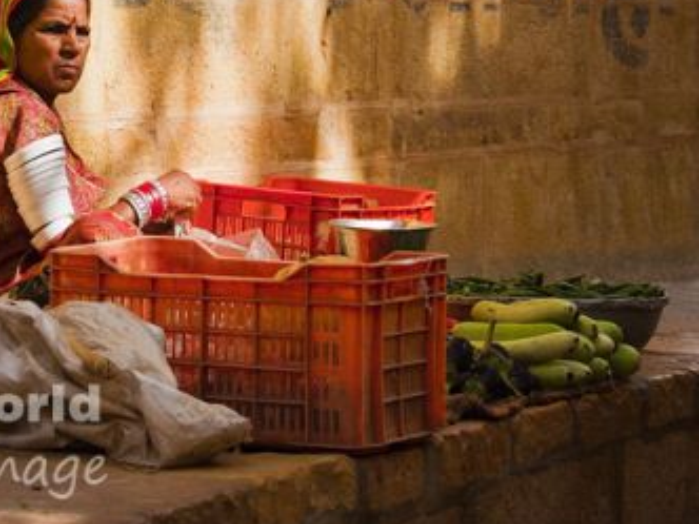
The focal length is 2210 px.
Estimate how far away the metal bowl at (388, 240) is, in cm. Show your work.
Edge pixels: (329, 230), (434, 230)
Actual span ≈ 28.6 cm
Apparent span = 434 - 329 = 105 px
Depth = focal length · actual span / apparent span = 2210 · 28.6 / 105 = 602.0 cm
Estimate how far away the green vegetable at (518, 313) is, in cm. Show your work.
Edge pixels: (472, 307), (579, 313)
Actual span ≈ 30.7 cm
Apparent span = √((579 - 472)² + (313 - 307)²) = 107 px
Depth = focal length · actual span / apparent span = 2210 · 30.7 / 107 = 634.1 cm
